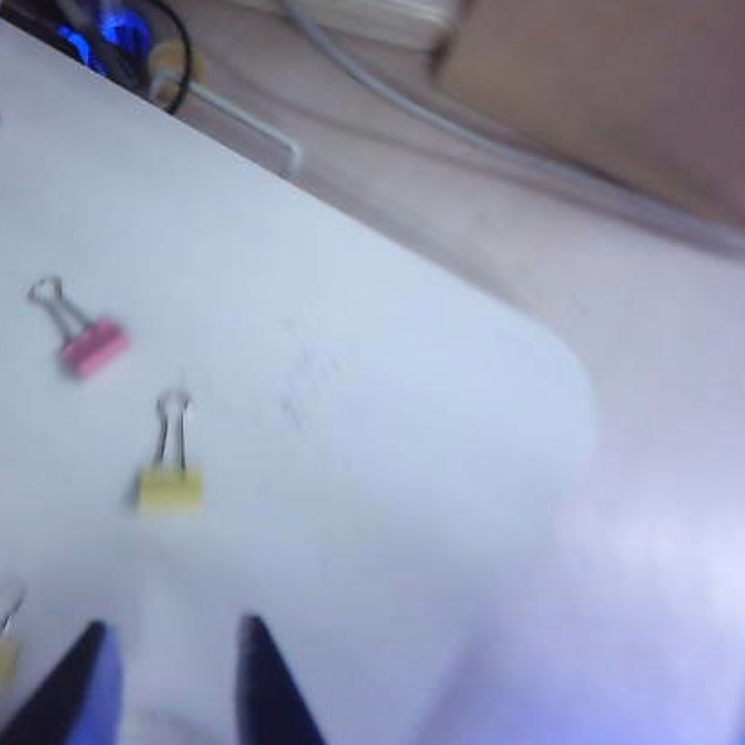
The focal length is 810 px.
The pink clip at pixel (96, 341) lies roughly 0.26 m from the fingertips.
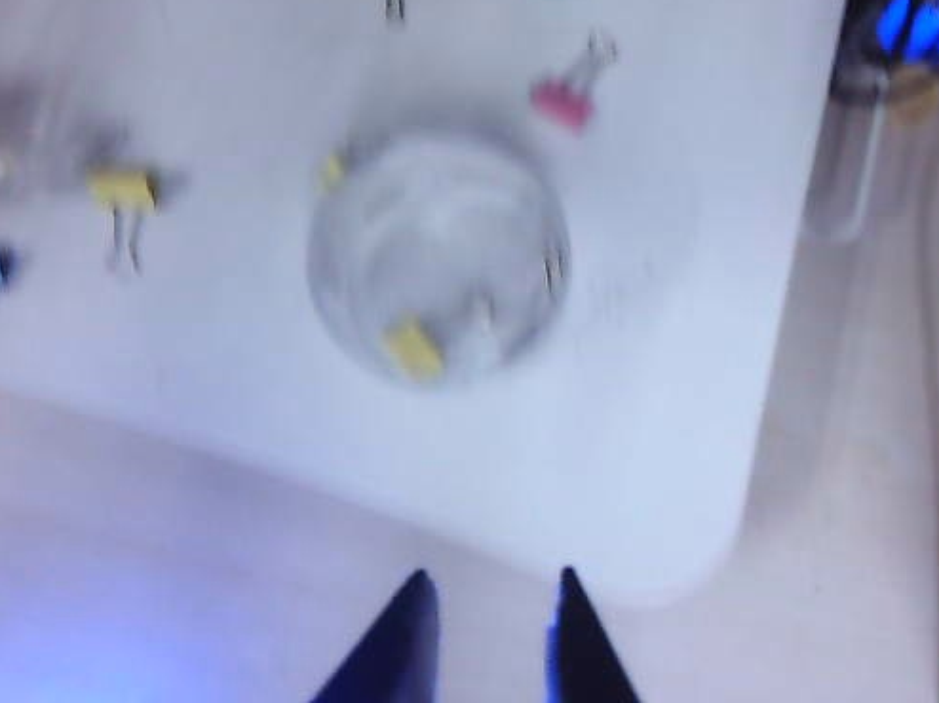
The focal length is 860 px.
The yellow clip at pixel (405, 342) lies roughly 0.29 m from the fingertips.
